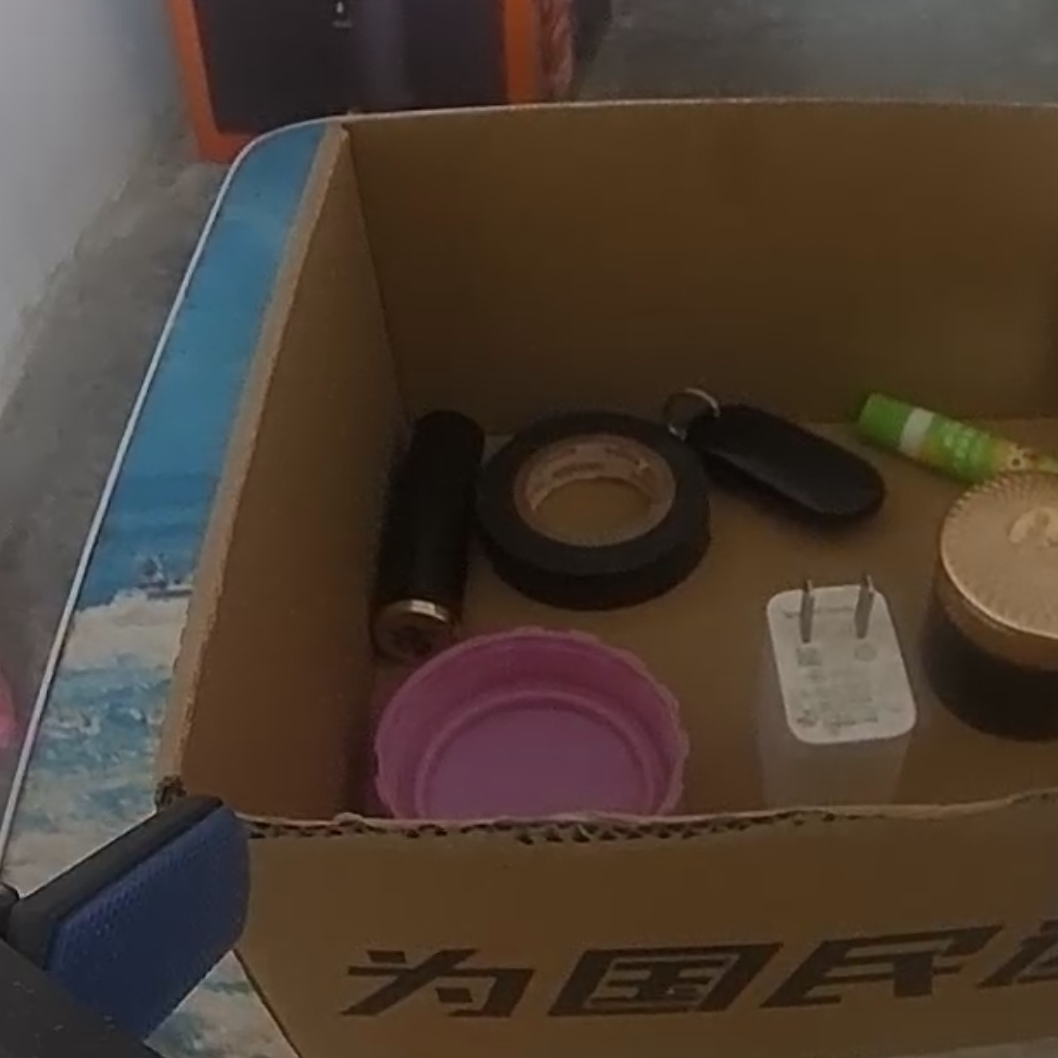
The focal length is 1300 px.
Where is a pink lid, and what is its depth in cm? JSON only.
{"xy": [531, 723], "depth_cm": 31.6}
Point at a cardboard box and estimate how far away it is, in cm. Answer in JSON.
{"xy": [654, 970], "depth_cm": 21.3}
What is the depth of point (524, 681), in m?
0.32
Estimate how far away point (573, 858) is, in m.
0.18
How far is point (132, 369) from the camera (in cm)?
115.3
